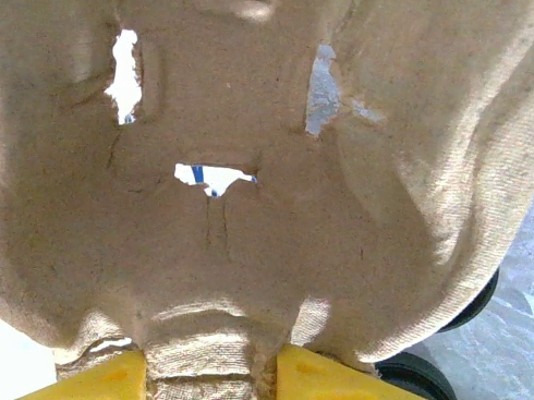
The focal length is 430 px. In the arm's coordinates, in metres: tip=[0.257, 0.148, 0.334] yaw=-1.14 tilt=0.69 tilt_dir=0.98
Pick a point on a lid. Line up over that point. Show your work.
Lid: pixel (422, 377)
Where the gripper would land: (210, 372)
Gap right in the image: about 0.054 m
Gap up in the image: about -0.061 m
Image right, in the arm's axes = (cos(yaw), sin(yaw)) = (cos(-1.14), sin(-1.14)) = (0.418, -0.909)
Image up, in the arm's axes = (-sin(yaw), cos(yaw)) = (0.909, 0.418)
Move = gap right * image right + gap up * image up = 0.054 * (0.418, -0.909) + (-0.061) * (0.909, 0.418) = (-0.033, -0.075) m
New position = tip + move = (0.257, 0.148) + (-0.033, -0.075) = (0.224, 0.073) m
Distance to move = sqrt((-0.033)^2 + (-0.075)^2) = 0.082 m
Lined up before moving (within 0.02 m)? 0.082 >= 0.02, so no
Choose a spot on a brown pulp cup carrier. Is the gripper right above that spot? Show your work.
Brown pulp cup carrier: pixel (215, 112)
Where the gripper would land: (210, 372)
Gap right in the image: about -0.001 m
Gap up in the image: about 0.062 m
Image right, in the arm's axes = (cos(yaw), sin(yaw)) = (cos(-1.14), sin(-1.14)) = (0.418, -0.909)
Image up, in the arm's axes = (-sin(yaw), cos(yaw)) = (0.909, 0.418)
Move = gap right * image right + gap up * image up = -0.001 * (0.418, -0.909) + 0.062 * (0.909, 0.418) = (0.056, 0.027) m
New position = tip + move = (0.257, 0.148) + (0.056, 0.027) = (0.313, 0.175) m
Distance to move = sqrt(0.056^2 + 0.027^2) = 0.062 m
Lined up (within 0.02 m)? 0.062 >= 0.02, so no
